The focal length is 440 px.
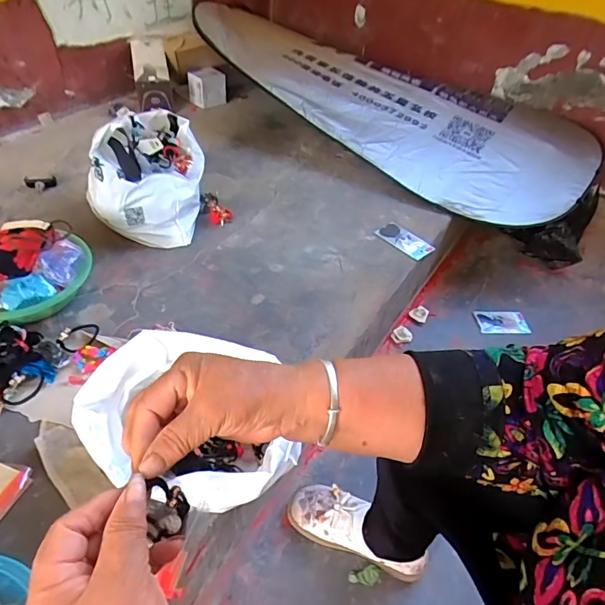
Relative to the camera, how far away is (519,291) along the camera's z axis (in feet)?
4.144

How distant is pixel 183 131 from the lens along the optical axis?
107.5 cm

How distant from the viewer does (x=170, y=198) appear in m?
0.988

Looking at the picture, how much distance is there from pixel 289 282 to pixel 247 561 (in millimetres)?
525

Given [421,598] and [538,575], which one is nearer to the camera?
[538,575]

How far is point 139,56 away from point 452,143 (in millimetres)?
1135

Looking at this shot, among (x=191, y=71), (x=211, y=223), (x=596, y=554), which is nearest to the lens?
(x=596, y=554)

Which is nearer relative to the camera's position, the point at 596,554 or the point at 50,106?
the point at 596,554

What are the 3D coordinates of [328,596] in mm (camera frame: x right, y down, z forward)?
(42, 469, 700)

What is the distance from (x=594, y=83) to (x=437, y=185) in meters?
0.776

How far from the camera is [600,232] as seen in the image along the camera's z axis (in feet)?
4.797

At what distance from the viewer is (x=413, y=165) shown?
49.51 inches

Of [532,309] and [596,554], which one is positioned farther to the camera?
[532,309]

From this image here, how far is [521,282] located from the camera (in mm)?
1292

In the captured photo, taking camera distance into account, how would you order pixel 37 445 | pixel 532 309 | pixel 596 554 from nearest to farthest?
pixel 596 554, pixel 37 445, pixel 532 309

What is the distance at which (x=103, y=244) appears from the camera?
1.002m

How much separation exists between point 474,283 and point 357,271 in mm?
474

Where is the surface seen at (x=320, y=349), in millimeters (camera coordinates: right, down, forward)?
(34, 89, 832)

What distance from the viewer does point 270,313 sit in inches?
34.39

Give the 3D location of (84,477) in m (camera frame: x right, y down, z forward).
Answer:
(-0.311, 0.249, 0.627)

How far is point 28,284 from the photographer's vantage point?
76.2cm

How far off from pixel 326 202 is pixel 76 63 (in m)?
0.987

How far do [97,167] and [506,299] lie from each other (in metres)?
1.084
